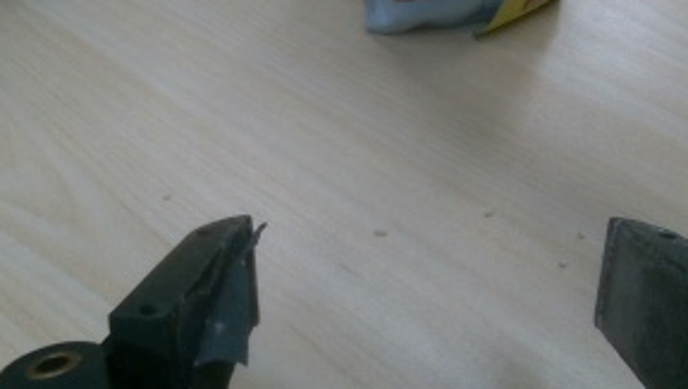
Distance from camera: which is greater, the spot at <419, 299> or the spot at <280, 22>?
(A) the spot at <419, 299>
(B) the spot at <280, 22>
B
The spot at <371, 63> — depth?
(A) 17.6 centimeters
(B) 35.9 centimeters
A
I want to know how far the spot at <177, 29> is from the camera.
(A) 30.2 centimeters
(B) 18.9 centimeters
B
